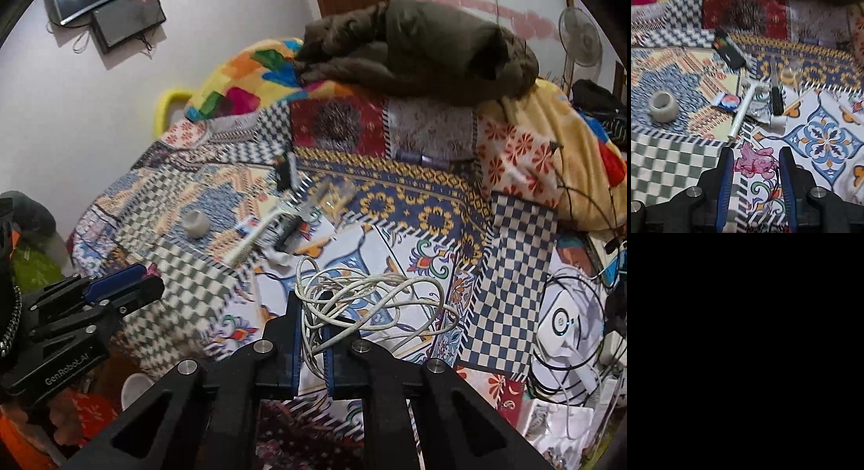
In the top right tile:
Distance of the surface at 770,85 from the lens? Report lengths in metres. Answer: approximately 0.301m
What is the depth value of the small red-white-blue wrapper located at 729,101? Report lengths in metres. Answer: approximately 0.272m
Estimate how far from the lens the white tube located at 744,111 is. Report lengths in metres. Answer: approximately 0.254m
